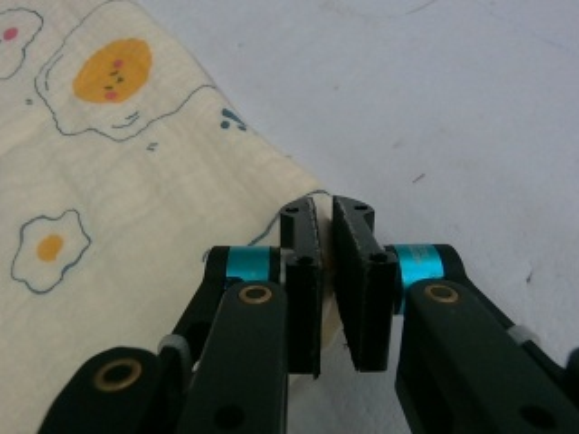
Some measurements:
nearest pick (the spot at pixel (46, 69), the spot at pixel (556, 324))	the spot at pixel (556, 324)
the spot at pixel (219, 20) minus the spot at pixel (400, 51) depth	1.0 in
the spot at pixel (409, 384)–the spot at pixel (427, 331) distance	0.6 in
Euclidean distance the spot at pixel (219, 20) to the spot at pixel (46, 69)	3.3 in
